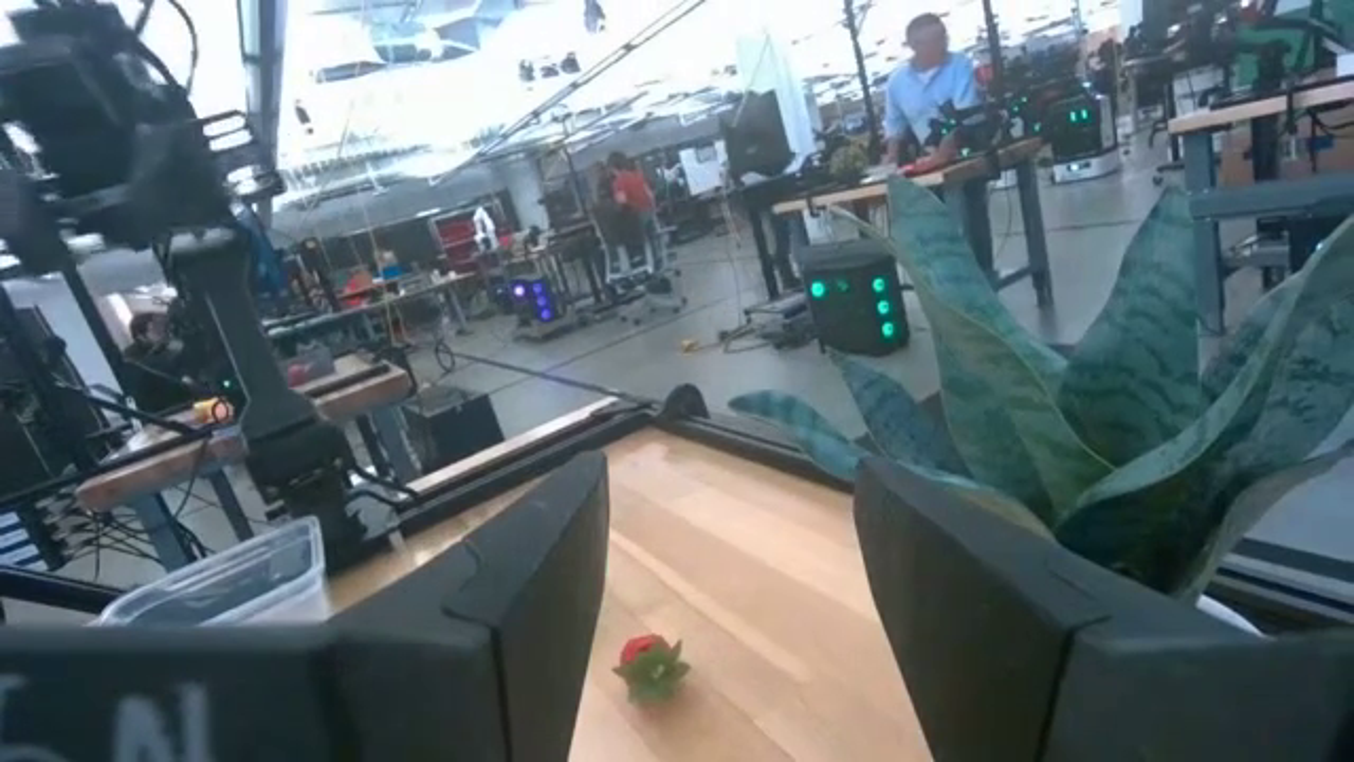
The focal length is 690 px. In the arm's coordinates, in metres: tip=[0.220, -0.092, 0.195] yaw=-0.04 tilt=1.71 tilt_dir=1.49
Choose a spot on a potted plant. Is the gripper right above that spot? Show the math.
Potted plant: pixel (1154, 464)
Going straight down, the gripper lands: below the picture
Error right in the picture ≈ 0.095 m
Error up in the picture ≈ 0.053 m
Picture right, in the arm's axes = (cos(yaw), sin(yaw)) = (cos(-0.04), sin(-0.04)) = (0.999, -0.040)
Picture up, in the arm's axes = (-sin(yaw), cos(yaw)) = (0.040, 0.999)
Move = error right · picture right + error up · picture up = 0.095 · (0.999, -0.040) + 0.053 · (0.040, 0.999) = (0.097, 0.049) m
New position = tip + move = (0.220, -0.092) + (0.097, 0.049) = (0.317, -0.043) m
Length of the move = √(0.097² + 0.049²) = 0.109 m
Lined up (within 0.02 m)? 0.109 ≥ 0.02, so no
